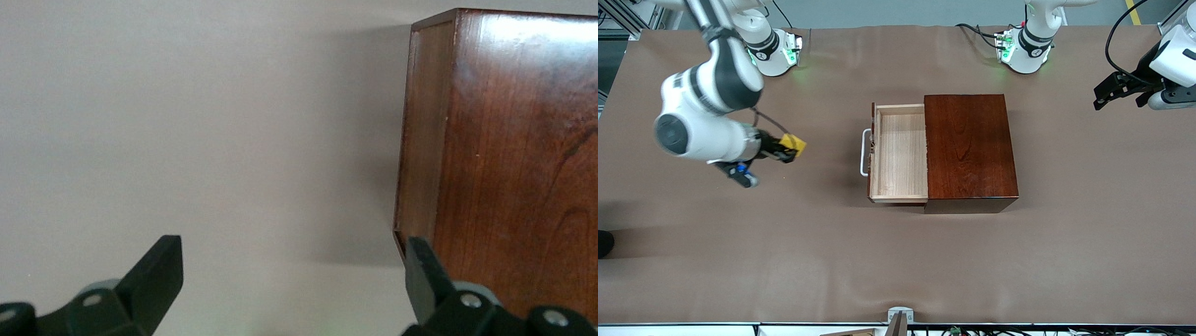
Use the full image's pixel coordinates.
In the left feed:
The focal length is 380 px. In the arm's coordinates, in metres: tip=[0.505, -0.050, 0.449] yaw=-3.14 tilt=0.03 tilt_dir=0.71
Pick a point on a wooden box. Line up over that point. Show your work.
Wooden box: at (521, 168)
Going straight down, the gripper lands at: (318, 120)
Offset right in the image: about 0.220 m
Offset up in the image: about -0.026 m
Image right, in the arm's axes = (cos(yaw), sin(yaw)) = (cos(-3.14), sin(-3.14)) = (-1.000, -0.002)
Image up, in the arm's axes = (-sin(yaw), cos(yaw)) = (0.002, -1.000)
Move = offset right * image right + offset up * image up = 0.220 * (-1.000, -0.002) + (-0.026) * (0.002, -1.000) = (-0.220, 0.026) m
New position = tip + move = (0.505, -0.050) + (-0.220, 0.026) = (0.285, -0.024) m
Distance to move = sqrt((-0.220)^2 + 0.026^2) = 0.222 m
Lined up already (within 0.02 m)? 0.222 >= 0.02, so no
